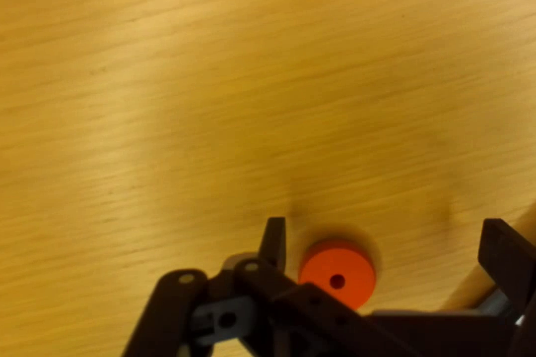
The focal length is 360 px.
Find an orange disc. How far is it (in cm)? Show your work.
Location: (337, 267)
Edge pixels: (306, 253), (374, 286)
Span in the image = √((374 - 306)² + (286 - 253)²) = 76 px
Actual span ≈ 3.5 cm
Distance from the camera = focal length × actual span / span in the image = 360 × 3.5 / 76 = 16.6 cm
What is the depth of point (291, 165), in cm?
16.7
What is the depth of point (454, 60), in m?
0.157
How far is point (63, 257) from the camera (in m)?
0.175
